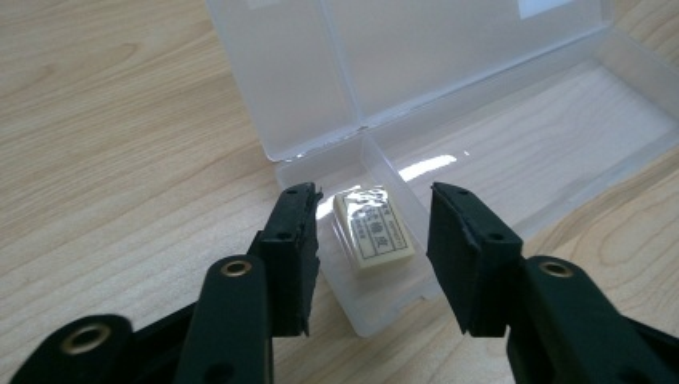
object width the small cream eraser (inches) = 1
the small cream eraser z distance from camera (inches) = 5
